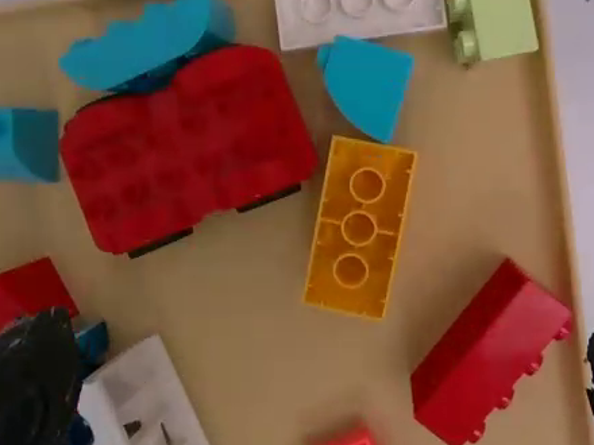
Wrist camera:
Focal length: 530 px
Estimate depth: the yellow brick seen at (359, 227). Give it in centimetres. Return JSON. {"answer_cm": 19.9}
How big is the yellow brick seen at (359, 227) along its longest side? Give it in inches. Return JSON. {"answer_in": 2.6}
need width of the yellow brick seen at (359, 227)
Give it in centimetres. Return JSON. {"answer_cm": 3.3}
